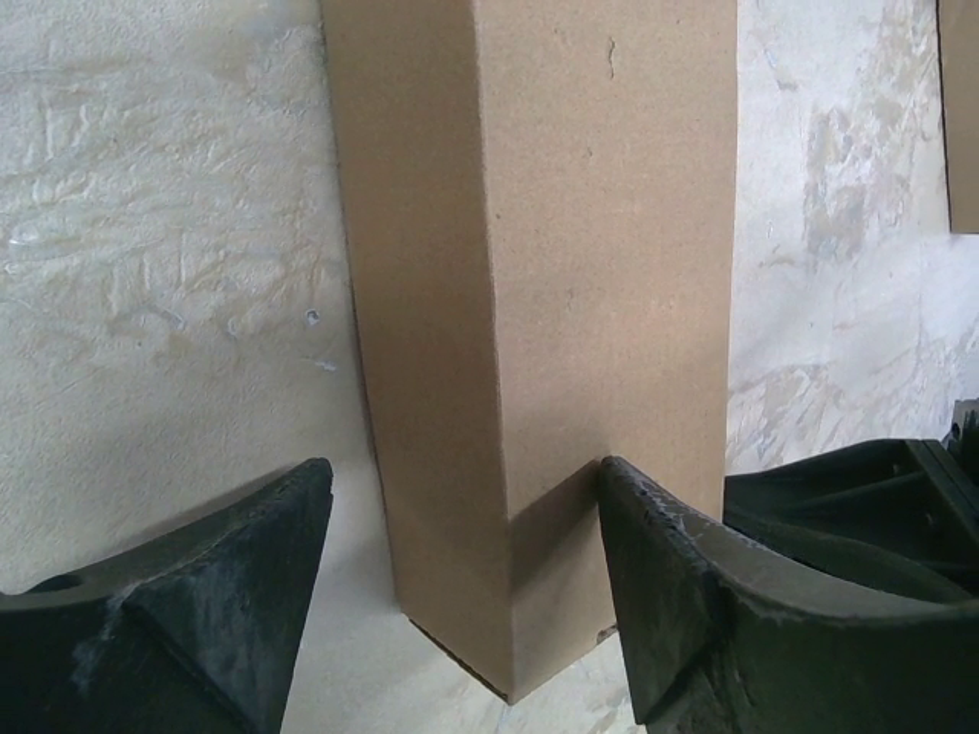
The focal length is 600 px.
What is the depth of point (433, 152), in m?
0.12
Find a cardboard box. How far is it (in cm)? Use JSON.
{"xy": [539, 149], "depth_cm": 11.7}
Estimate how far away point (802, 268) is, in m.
0.31
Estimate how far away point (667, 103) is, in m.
0.14
